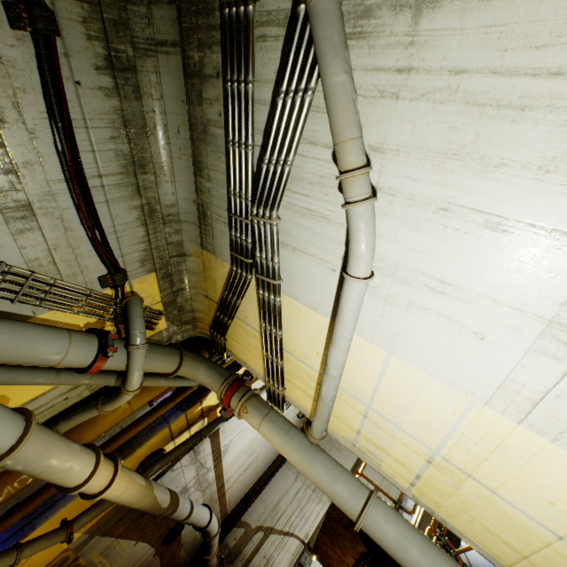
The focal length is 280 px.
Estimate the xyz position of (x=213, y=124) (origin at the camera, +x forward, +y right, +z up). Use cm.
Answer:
(366, -91, 205)

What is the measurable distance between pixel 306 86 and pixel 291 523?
16.8m

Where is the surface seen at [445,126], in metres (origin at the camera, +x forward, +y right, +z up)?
(2.11, 1.21, 1.17)

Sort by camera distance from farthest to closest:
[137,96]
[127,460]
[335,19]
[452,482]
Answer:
1. [127,460]
2. [137,96]
3. [452,482]
4. [335,19]

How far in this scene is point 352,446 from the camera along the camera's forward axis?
442 centimetres

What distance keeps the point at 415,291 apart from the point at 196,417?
7.26 m

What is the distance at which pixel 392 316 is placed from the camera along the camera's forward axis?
3037 mm

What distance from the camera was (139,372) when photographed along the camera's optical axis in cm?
442

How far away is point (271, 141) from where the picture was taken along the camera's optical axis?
301 centimetres

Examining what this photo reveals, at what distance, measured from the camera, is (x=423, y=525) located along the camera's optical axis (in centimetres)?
813

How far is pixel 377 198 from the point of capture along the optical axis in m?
2.65

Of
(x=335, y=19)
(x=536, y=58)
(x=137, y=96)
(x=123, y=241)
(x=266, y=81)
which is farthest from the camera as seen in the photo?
(x=123, y=241)

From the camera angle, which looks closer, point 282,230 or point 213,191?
point 282,230

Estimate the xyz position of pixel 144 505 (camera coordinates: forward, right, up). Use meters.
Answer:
(5.52, -2.70, -4.32)

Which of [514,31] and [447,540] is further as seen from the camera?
[447,540]

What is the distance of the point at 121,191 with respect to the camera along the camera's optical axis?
404cm

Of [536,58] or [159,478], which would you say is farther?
[159,478]

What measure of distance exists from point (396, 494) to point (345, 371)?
15.2m

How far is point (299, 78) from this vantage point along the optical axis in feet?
8.32

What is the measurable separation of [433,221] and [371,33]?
1538 mm

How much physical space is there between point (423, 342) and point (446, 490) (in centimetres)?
211

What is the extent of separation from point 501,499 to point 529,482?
47cm

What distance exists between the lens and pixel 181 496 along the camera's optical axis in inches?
271
